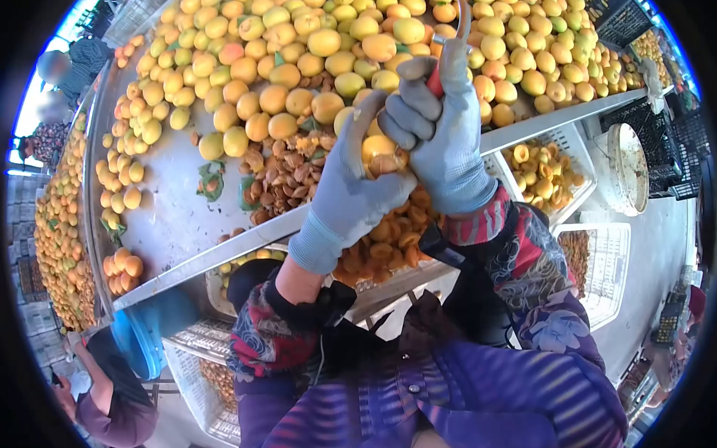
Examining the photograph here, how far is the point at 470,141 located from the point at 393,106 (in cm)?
7.2

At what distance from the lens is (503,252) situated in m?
0.19

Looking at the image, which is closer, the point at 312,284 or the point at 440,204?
the point at 440,204

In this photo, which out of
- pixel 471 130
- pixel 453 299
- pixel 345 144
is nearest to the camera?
pixel 471 130

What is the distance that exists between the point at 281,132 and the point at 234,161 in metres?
0.11

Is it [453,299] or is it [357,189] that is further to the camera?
[453,299]

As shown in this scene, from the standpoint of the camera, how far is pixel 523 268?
0.631 ft

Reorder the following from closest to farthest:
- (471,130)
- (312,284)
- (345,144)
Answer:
(471,130)
(345,144)
(312,284)

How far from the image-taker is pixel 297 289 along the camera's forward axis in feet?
0.69

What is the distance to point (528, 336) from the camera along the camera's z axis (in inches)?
6.87

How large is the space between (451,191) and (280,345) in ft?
0.73

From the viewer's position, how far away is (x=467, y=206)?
18.4cm

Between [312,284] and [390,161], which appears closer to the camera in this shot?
[390,161]

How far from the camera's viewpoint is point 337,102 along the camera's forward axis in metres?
0.28

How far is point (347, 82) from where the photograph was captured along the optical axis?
28.8cm

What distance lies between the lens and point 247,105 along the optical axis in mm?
291

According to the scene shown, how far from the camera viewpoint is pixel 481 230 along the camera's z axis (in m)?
0.18

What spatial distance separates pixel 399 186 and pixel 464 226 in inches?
2.72

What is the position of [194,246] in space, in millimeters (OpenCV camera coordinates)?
(-290, 43, 337)

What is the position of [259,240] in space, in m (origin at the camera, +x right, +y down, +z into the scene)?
(-0.123, 0.021, 0.273)

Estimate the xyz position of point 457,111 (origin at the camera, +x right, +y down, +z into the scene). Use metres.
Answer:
(0.074, -0.084, 0.148)

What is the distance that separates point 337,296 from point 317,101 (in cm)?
25.1

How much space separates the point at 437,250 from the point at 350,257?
0.33m
